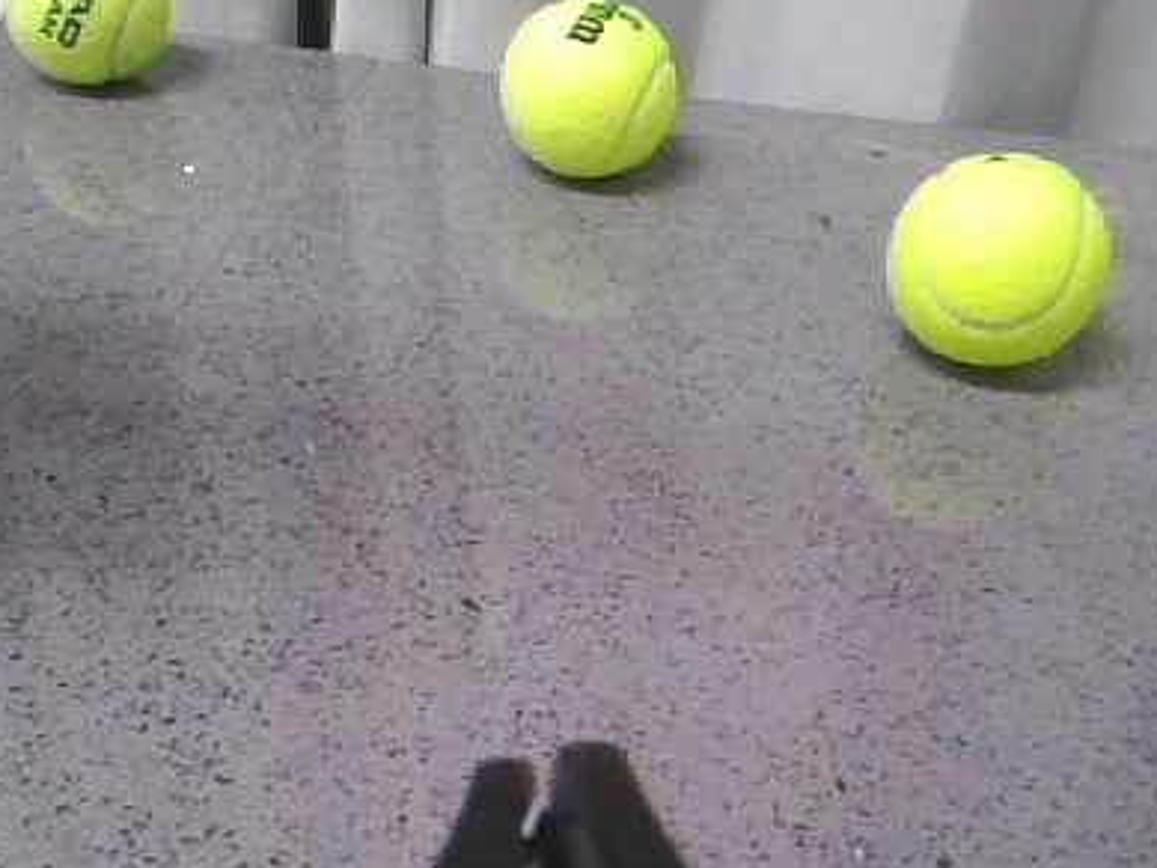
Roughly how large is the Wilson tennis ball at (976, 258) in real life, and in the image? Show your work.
Physical size ≈ 6.7 cm
Endpoints: (887, 258), (1113, 258)
Size in the image = 1113 − 887 = 226 px
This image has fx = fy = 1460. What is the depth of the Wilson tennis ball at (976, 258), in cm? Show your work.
Distance = focal length × physical size / size in the image = 1460 × 6.7 / 226 = 43.3 cm
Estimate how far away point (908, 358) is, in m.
0.48
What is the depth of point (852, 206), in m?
0.58
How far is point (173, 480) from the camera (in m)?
0.40
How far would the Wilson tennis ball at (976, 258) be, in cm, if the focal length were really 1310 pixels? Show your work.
Distance = focal length × physical size / size in the image = 1310 × 6.7 / 226 = 38.8 cm
